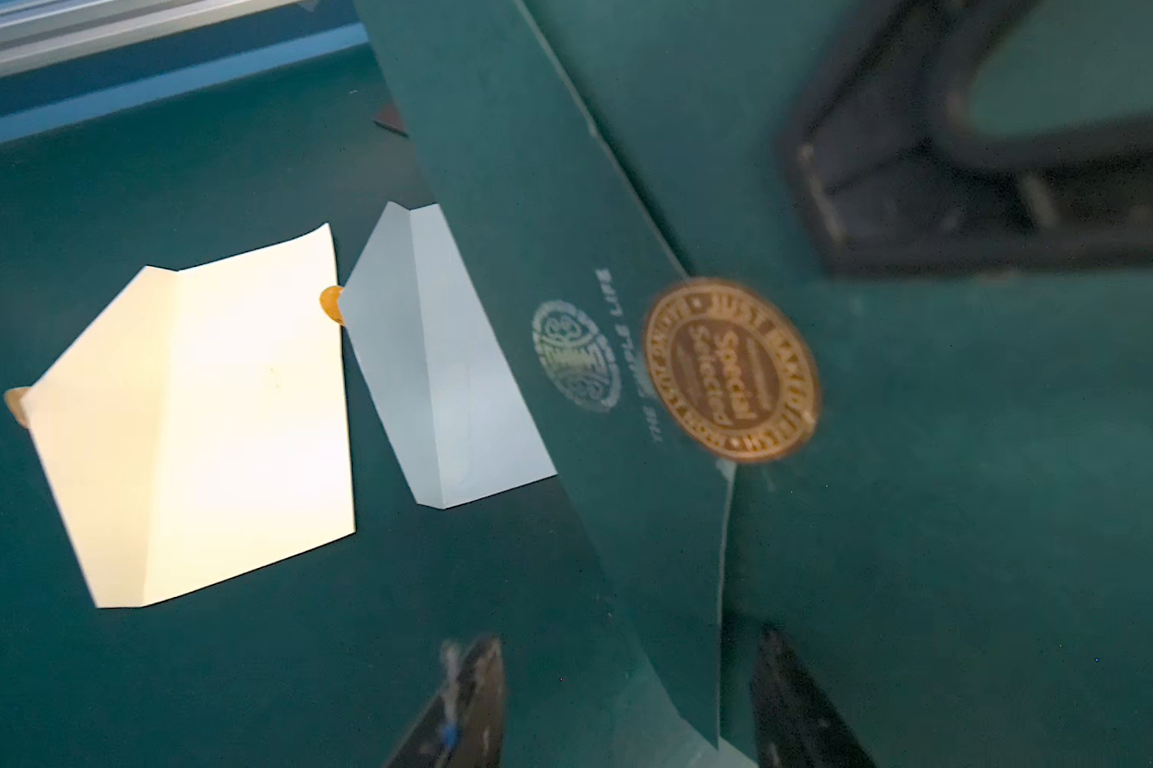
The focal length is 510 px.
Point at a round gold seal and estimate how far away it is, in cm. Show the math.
Location: (731, 371)
Edges: (677, 285), (787, 454)
Span in pixels = sqrt((787 - 677)^2 + (454 - 285)^2) = 202 px
True span ≈ 2.6 cm
Depth = focal length * true span / span in pixels = 510 * 2.6 / 202 = 6.6 cm
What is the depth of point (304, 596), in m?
0.266
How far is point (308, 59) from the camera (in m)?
0.459
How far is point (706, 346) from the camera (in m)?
0.069
